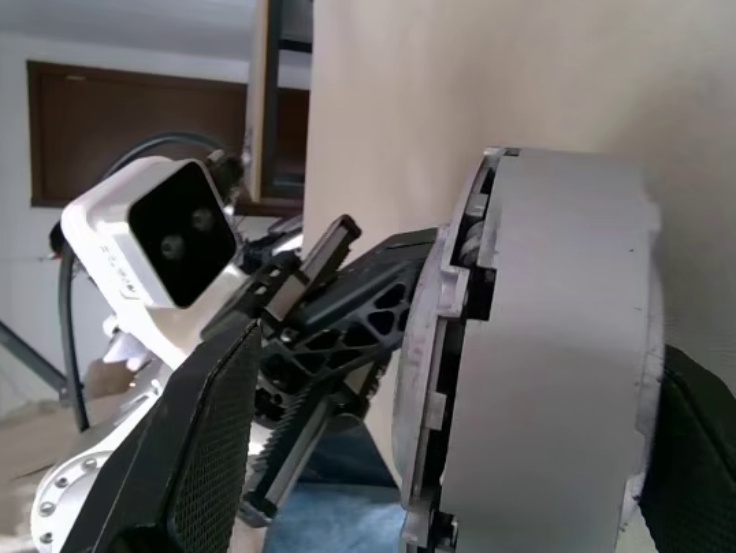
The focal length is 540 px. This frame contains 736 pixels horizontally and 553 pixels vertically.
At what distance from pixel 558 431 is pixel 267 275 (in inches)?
4.84

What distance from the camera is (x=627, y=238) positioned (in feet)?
0.265

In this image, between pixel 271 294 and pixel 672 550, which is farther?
pixel 271 294

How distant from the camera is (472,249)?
0.084 m

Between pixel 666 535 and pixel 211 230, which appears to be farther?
pixel 211 230

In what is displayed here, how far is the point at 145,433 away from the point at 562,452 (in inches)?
2.19

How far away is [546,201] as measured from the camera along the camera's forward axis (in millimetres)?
87

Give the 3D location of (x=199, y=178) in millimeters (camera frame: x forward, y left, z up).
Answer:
(180, 57, 33)

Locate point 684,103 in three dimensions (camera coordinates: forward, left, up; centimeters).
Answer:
(12.5, -7.4, 4.1)

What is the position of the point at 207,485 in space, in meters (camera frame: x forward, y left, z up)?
(0.072, 0.021, -0.028)

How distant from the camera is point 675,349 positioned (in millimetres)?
83

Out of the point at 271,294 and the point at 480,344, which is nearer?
the point at 480,344

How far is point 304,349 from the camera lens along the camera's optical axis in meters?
0.157

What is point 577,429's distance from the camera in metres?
0.073

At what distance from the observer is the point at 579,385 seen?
73 mm

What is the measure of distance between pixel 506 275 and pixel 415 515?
3.7 centimetres

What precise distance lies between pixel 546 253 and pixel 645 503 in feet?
0.134

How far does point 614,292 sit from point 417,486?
0.129 ft

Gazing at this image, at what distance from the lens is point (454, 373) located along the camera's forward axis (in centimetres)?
7.9

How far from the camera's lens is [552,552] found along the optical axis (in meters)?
0.077

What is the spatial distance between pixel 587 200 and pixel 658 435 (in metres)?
0.037
